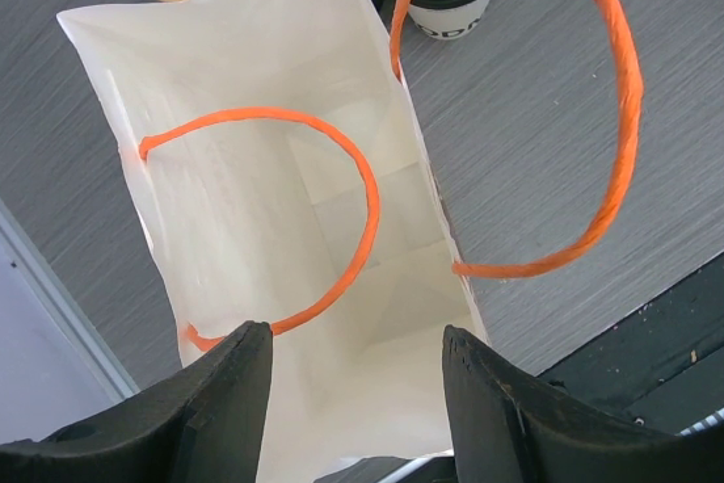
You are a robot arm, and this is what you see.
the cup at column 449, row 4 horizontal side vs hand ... right
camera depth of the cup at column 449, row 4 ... 32.1 cm
